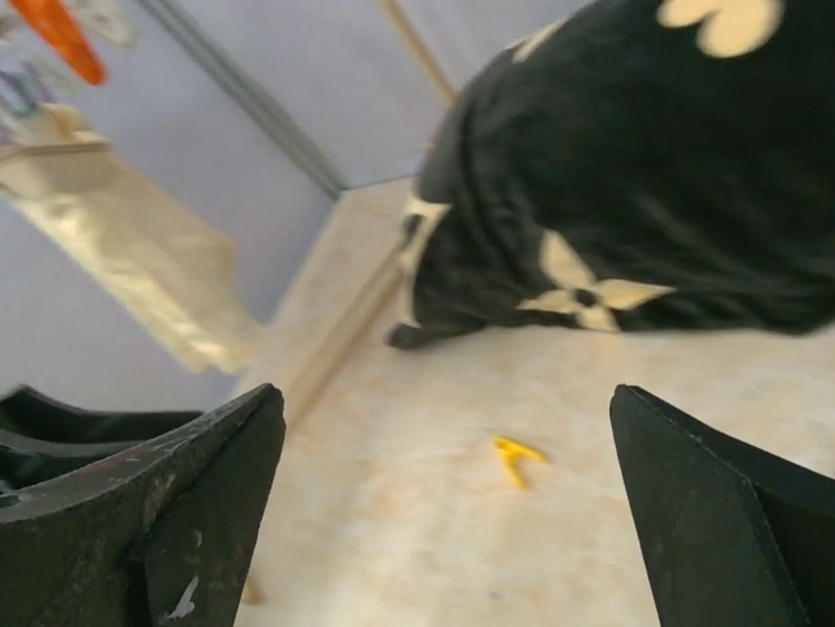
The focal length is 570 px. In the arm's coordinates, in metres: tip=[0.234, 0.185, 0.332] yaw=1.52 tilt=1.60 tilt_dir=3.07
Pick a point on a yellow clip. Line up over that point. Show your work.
Yellow clip: at (509, 450)
Where the gripper would land: below the picture
Offset right in the picture ≈ -0.126 m
Offset up in the picture ≈ 0.169 m
Picture right, in the arm's axes = (cos(yaw), sin(yaw)) = (cos(1.52), sin(1.52)) = (0.051, 0.999)
Picture up, in the arm's axes = (-sin(yaw), cos(yaw)) = (-0.999, 0.051)
Move = offset right × picture right + offset up × picture up = -0.126 × (0.051, 0.999) + 0.169 × (-0.999, 0.051) = (-0.175, -0.117) m
New position = tip + move = (0.234, 0.185) + (-0.175, -0.117) = (0.059, 0.068) m
Length of the move = √((-0.175)² + (-0.117)²) = 0.211 m
Lined up before moving (within 0.02 m)? 0.211 ≥ 0.02, so no
